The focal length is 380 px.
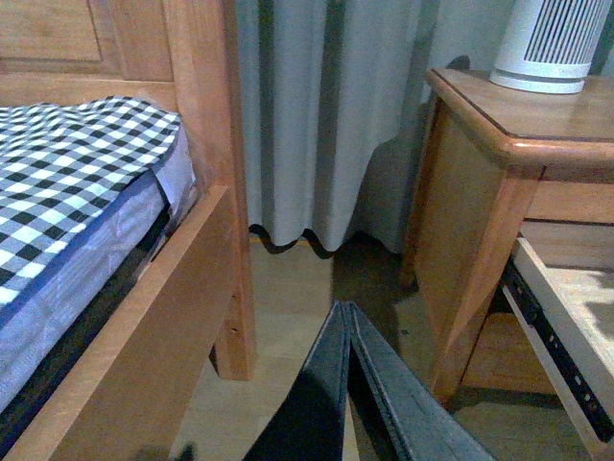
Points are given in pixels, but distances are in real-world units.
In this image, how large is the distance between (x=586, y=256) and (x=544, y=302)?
102mm

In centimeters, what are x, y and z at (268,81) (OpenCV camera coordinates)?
(-7.9, -31.8, 78.5)

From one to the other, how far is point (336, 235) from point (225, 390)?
43.5 centimetres

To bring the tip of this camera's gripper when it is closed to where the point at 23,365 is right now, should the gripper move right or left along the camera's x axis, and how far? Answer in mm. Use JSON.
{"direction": "left", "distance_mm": 163}

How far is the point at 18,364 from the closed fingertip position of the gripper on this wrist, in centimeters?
19.8

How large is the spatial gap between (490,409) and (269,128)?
671mm

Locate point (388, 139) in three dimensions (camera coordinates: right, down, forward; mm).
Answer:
(178, -211, 838)

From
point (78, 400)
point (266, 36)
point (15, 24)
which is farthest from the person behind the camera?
point (266, 36)

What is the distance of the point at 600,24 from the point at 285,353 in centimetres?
68.0

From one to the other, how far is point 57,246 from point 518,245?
42.4cm

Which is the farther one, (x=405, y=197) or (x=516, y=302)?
(x=405, y=197)

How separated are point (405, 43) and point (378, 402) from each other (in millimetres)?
799

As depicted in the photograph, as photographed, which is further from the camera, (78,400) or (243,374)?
(243,374)

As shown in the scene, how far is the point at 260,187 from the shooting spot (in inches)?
36.64

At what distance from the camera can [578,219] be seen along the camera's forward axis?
0.395 m

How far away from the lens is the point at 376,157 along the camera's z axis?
2.869 ft

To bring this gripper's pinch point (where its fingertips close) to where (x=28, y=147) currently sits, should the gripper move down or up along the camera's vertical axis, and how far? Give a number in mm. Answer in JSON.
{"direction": "up", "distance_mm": 91}

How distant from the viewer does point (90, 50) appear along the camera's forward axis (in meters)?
0.408

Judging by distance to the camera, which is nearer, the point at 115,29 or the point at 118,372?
the point at 118,372

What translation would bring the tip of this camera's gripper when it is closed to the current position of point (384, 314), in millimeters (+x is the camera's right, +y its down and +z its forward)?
(154, 143, 701)

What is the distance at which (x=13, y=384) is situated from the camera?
200 millimetres

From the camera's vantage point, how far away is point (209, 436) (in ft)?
1.896

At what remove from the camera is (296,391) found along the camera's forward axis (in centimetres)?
6.8

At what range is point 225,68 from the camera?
1.300ft

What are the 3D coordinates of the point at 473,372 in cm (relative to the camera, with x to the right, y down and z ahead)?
(23.4, 19.0, 53.3)

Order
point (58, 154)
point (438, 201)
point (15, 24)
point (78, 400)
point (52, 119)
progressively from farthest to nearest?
point (438, 201), point (15, 24), point (52, 119), point (58, 154), point (78, 400)

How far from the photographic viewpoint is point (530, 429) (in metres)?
0.588
